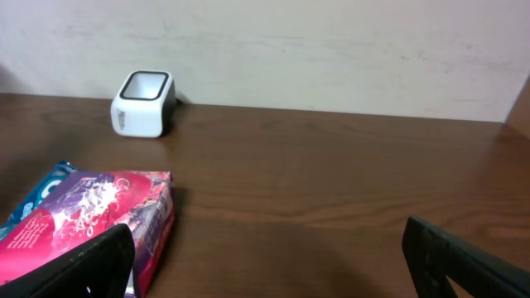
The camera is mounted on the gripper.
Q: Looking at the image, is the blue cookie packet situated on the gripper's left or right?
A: left
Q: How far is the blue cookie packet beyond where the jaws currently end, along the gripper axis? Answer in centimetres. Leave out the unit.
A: 22.3
